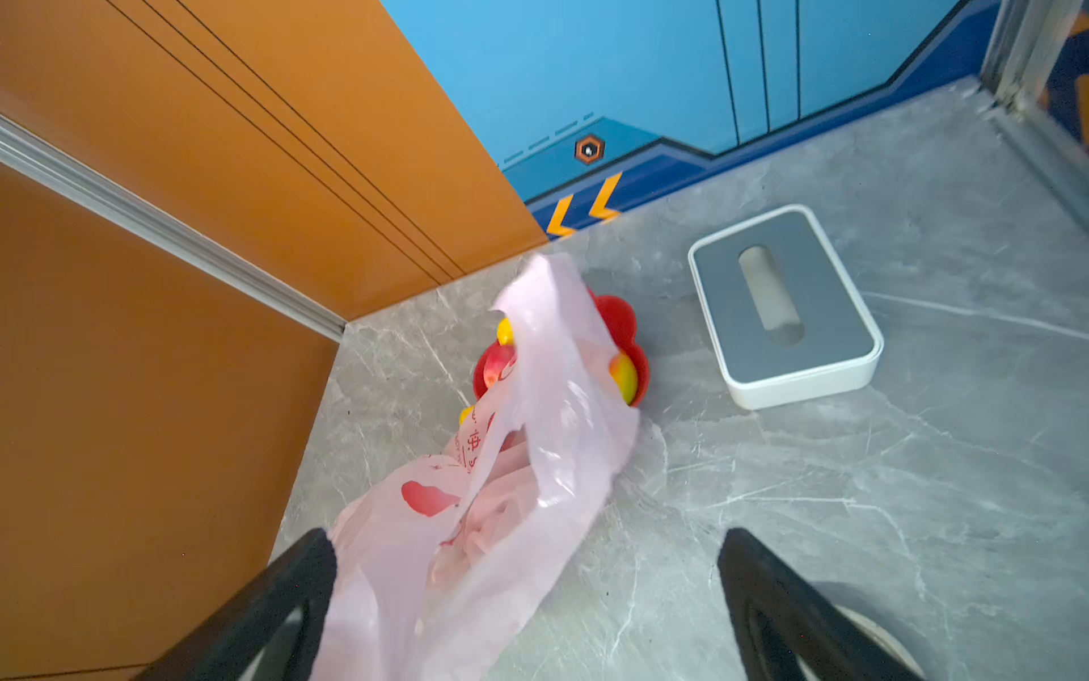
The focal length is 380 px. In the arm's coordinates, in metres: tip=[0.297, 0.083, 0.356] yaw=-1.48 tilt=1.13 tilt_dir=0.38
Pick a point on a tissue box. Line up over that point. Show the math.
Tissue box: pixel (777, 307)
Going straight down, the gripper lands at: (729, 581)
Gap right in the image ≈ 0.109 m
Gap up in the image ≈ 0.209 m
Image right, in the arm's axes = (cos(yaw), sin(yaw)) = (cos(-1.48), sin(-1.48)) = (0.091, -0.996)
Image up, in the arm's axes = (-sin(yaw), cos(yaw)) = (0.996, 0.091)
Move = gap right × image right + gap up × image up = 0.109 × (0.091, -0.996) + 0.209 × (0.996, 0.091) = (0.218, -0.090) m
Goal = tip + move = (0.297, 0.083) + (0.218, -0.090) = (0.515, -0.007) m
Length of the move = √(0.218² + (-0.090)²) = 0.236 m
Already lined up (within 0.02 m)? 0.236 ≥ 0.02, so no
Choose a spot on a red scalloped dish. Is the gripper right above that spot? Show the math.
Red scalloped dish: pixel (619, 315)
Going straight down, the gripper lands at: (729, 581)
Gap right in the image ≈ -0.050 m
Gap up in the image ≈ 0.268 m
Image right, in the arm's axes = (cos(yaw), sin(yaw)) = (cos(-1.48), sin(-1.48)) = (0.091, -0.996)
Image up, in the arm's axes = (-sin(yaw), cos(yaw)) = (0.996, 0.091)
Move = gap right × image right + gap up × image up = -0.050 × (0.091, -0.996) + 0.268 × (0.996, 0.091) = (0.262, 0.074) m
Goal = tip + move = (0.297, 0.083) + (0.262, 0.074) = (0.559, 0.157) m
Length of the move = √(0.262² + 0.074²) = 0.272 m
Lined up (within 0.02 m)? 0.272 ≥ 0.02, so no
